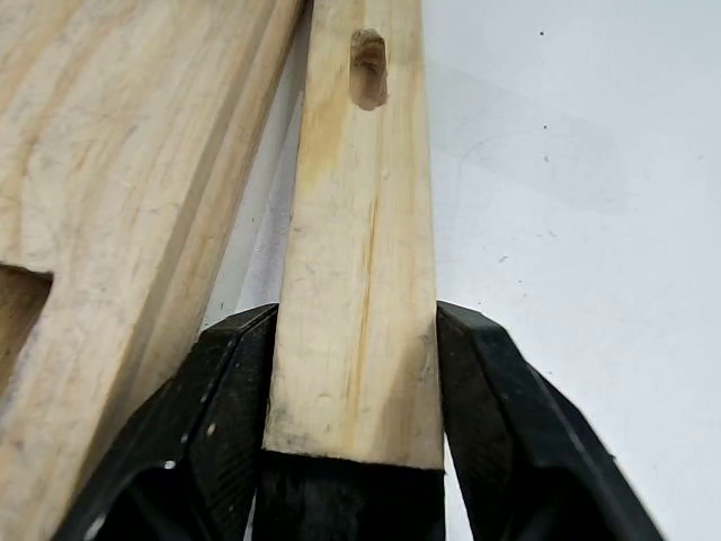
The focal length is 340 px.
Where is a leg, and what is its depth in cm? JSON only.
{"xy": [361, 247], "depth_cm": 9.2}
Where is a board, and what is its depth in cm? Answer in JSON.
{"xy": [125, 169], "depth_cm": 8.3}
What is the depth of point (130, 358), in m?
0.071
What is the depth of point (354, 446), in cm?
7.6
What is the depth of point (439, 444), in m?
0.077
